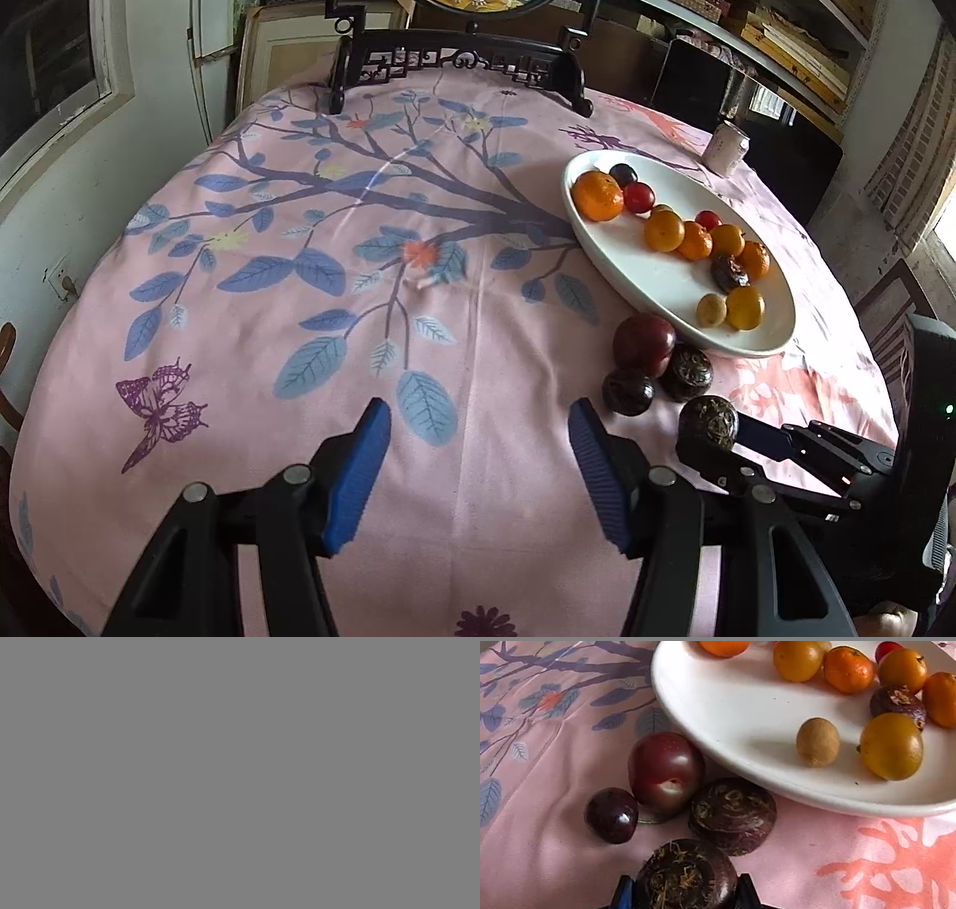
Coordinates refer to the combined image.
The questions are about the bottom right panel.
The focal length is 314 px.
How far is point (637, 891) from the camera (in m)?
0.113
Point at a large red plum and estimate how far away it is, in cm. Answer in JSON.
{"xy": [667, 773], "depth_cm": 14.3}
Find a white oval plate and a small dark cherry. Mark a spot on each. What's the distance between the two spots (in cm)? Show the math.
White oval plate: pixel (733, 712), depth ≈ 19.2 cm
Small dark cherry: pixel (612, 815), depth ≈ 14.2 cm
Difference in the image plane ≈ 9.0 cm
Depth difference = 19.2 - 14.2 = 5.0 cm
Total distance = √(difference in the image plane² + depth difference²) = √(9.0² + 5.0²) = 10.3 cm
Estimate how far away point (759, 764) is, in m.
0.161
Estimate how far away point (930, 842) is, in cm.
13.1
